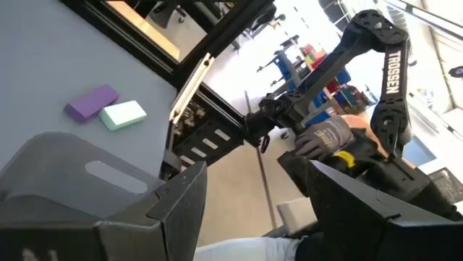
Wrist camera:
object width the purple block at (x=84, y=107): 2.8cm
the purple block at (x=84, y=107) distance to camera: 27.8cm
